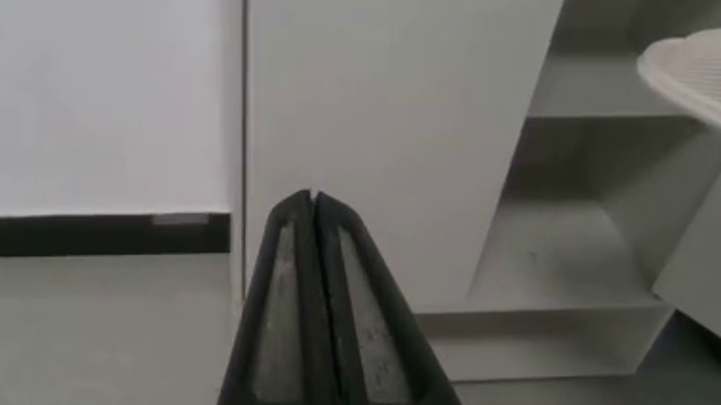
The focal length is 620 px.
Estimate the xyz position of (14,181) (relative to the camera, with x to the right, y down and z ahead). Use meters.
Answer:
(-0.345, -0.022, 0.578)

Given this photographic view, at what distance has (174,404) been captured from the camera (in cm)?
52.9

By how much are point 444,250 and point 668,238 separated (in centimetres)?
20.6

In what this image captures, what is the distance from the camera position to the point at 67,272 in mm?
615

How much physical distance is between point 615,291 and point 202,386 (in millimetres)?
373

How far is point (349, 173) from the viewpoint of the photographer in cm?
42.2

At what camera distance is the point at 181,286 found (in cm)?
62.5

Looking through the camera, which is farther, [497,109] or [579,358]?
[579,358]

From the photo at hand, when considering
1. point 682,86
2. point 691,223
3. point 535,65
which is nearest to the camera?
point 682,86

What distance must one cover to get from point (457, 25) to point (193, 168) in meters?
0.333

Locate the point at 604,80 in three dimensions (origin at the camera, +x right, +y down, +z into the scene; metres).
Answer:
(0.188, -0.095, 0.531)

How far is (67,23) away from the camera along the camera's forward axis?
0.514m

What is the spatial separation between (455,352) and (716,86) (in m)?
0.387

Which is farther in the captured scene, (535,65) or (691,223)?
(691,223)

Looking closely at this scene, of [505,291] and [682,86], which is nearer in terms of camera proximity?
[682,86]

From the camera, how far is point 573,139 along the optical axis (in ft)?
2.267

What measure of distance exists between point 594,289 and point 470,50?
0.281 metres

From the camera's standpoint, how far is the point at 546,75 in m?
0.531

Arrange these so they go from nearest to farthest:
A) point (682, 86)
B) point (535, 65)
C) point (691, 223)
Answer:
point (682, 86) → point (535, 65) → point (691, 223)

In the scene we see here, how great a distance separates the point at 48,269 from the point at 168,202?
14.8 centimetres

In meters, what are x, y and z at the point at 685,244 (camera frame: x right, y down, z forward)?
(0.255, 0.034, 0.537)

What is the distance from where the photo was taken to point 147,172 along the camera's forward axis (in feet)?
1.988

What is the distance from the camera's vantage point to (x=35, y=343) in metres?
0.550
